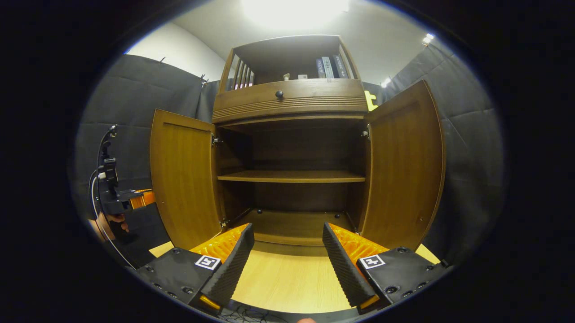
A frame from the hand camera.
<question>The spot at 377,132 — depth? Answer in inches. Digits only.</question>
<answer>13.2</answer>
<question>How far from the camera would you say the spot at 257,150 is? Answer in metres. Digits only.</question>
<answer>0.834</answer>
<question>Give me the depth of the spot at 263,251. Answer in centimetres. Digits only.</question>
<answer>52.5</answer>
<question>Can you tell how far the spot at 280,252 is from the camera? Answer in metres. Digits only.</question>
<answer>0.521</answer>
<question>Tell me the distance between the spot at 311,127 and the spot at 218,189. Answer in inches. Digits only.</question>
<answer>18.9</answer>
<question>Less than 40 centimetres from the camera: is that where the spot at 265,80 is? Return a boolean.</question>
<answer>false</answer>
